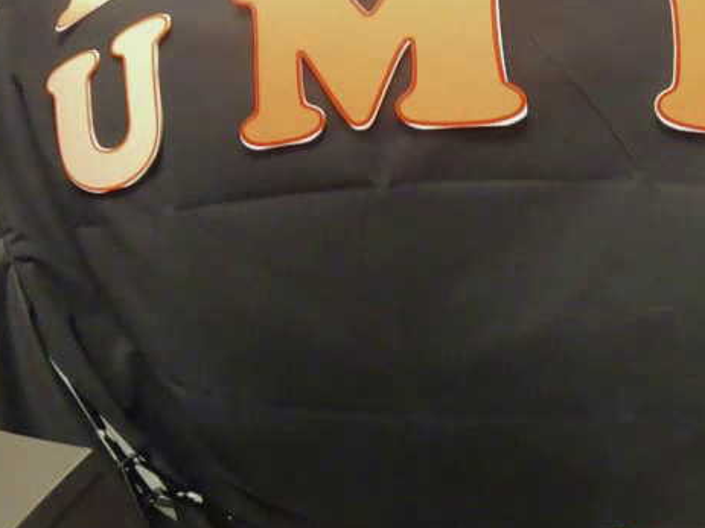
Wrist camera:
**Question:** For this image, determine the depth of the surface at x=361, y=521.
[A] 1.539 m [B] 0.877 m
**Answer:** [B]

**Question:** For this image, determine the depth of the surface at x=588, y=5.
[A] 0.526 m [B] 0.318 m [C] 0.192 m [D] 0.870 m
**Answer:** [A]

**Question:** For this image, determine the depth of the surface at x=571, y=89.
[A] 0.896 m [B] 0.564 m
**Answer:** [B]

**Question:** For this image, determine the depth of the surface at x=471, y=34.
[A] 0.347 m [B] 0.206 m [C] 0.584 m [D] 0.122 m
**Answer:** [C]

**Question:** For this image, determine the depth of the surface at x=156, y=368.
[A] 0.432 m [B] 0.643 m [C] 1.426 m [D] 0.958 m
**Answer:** [D]

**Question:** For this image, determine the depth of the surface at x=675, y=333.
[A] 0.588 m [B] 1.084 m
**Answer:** [A]

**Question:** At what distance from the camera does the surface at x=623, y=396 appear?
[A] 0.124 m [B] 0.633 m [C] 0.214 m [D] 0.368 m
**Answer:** [B]

